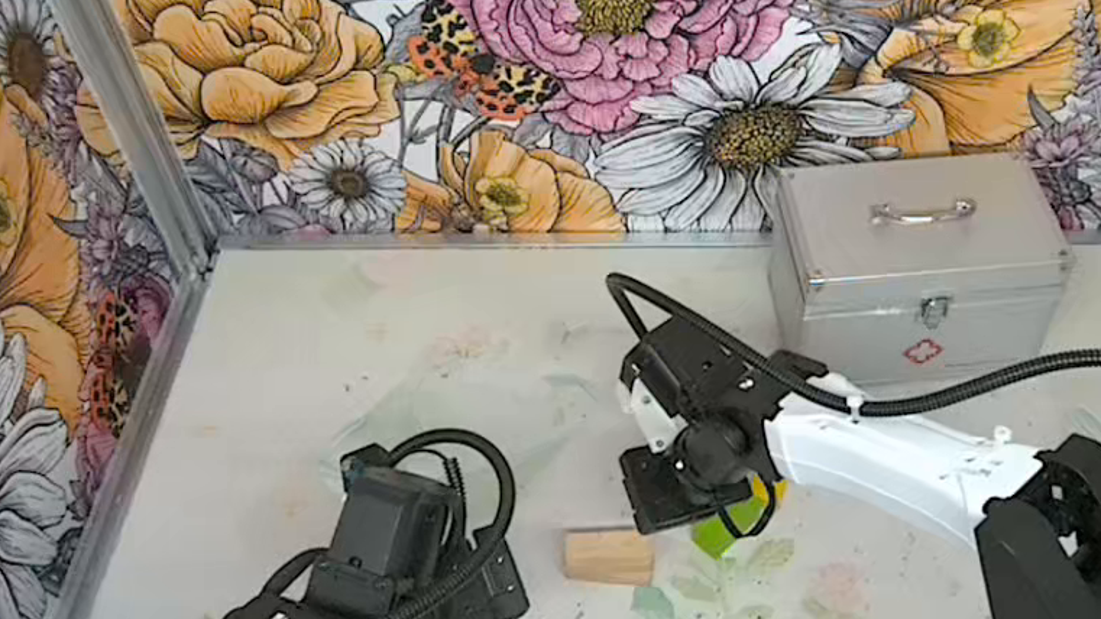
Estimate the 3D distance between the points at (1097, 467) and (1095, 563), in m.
0.058
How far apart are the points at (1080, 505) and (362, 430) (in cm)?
70.4
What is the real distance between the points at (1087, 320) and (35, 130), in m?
1.016
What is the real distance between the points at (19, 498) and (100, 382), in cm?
15.8
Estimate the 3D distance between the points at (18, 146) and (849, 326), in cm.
75.8
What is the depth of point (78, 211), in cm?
104.5
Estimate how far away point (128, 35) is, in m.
1.069
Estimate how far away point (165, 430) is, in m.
1.083
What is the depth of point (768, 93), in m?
1.125
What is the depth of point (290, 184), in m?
1.218
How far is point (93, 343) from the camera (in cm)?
106.8
